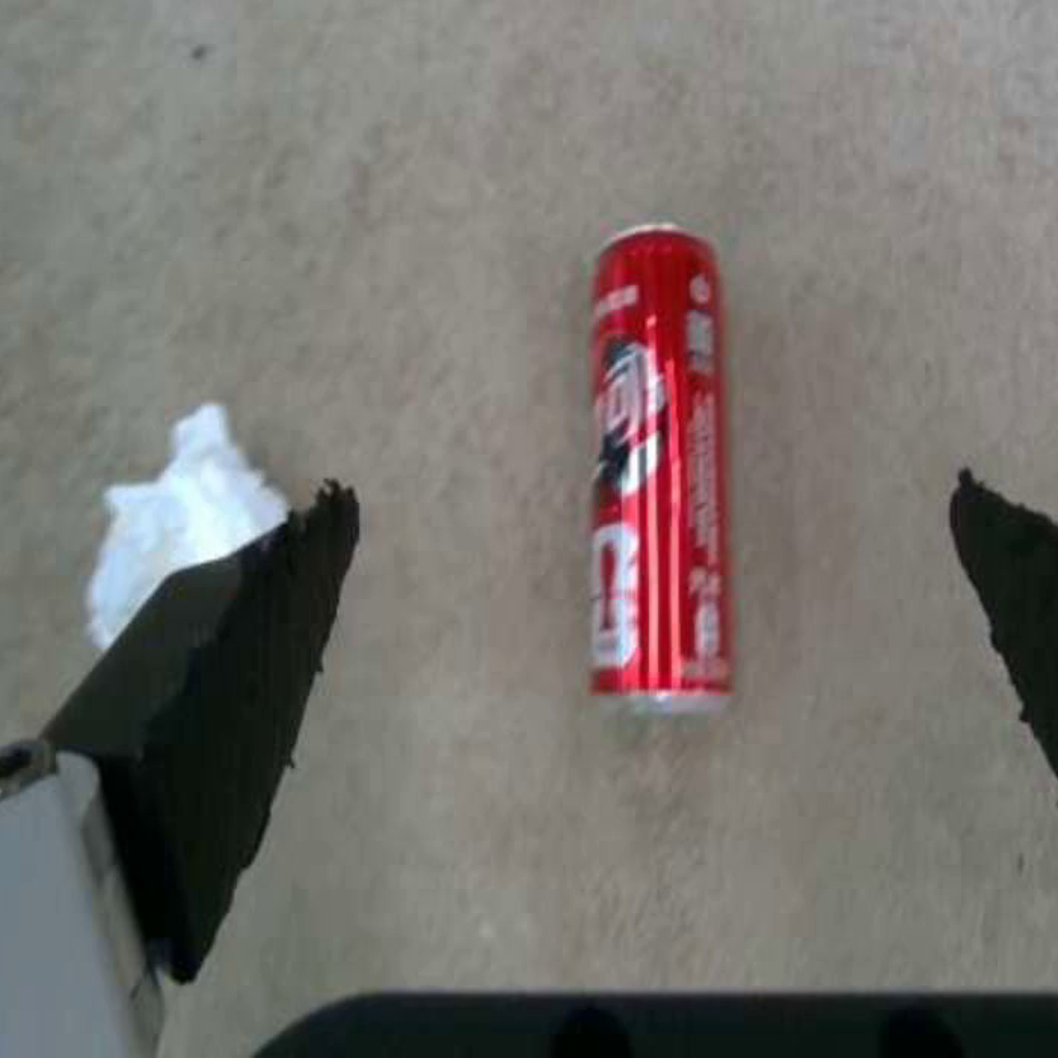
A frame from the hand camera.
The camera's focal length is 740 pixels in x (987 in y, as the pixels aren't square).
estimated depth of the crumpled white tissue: 33.4 cm
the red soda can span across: 5.1 cm
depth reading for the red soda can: 28.6 cm
